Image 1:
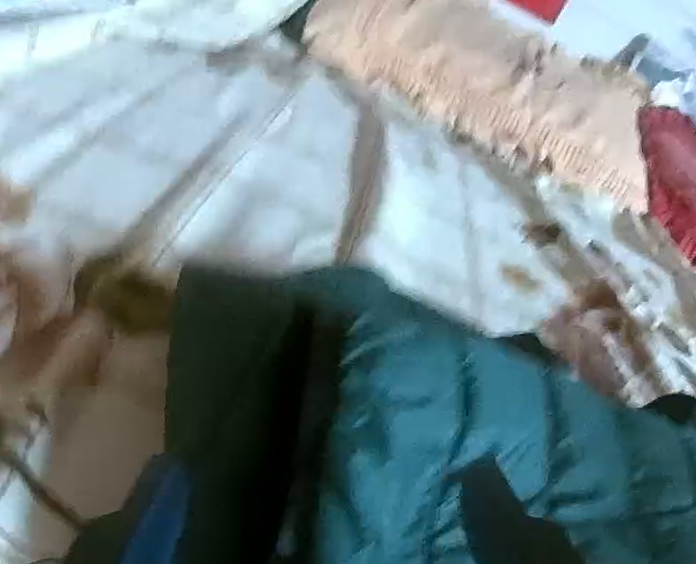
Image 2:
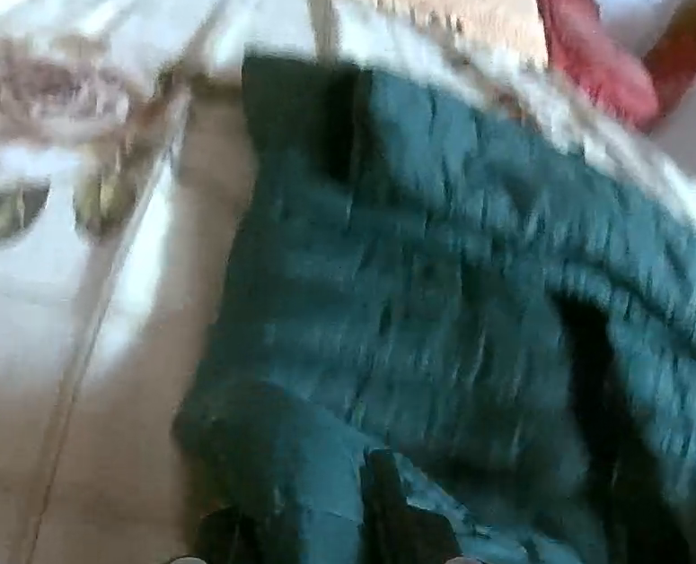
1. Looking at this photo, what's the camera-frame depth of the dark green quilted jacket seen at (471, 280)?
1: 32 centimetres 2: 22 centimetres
1: 32 centimetres
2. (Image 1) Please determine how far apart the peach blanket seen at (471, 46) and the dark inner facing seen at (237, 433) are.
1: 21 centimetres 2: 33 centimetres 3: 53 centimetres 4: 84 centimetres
4: 84 centimetres
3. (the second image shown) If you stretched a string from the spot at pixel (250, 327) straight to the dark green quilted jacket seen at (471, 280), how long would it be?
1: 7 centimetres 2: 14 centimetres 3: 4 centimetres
2: 14 centimetres
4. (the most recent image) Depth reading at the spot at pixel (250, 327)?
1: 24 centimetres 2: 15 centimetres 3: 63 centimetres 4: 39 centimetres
1: 24 centimetres
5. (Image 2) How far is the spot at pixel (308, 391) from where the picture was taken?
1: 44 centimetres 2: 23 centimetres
2: 23 centimetres
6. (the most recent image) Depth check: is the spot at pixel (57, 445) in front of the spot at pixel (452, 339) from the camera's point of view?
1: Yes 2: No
1: Yes
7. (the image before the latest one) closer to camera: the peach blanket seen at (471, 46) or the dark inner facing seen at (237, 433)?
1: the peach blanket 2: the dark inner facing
2: the dark inner facing
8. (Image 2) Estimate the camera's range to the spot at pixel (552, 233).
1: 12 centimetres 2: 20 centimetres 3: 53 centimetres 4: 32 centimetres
4: 32 centimetres
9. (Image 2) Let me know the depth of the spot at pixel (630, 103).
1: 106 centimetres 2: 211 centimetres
1: 106 centimetres
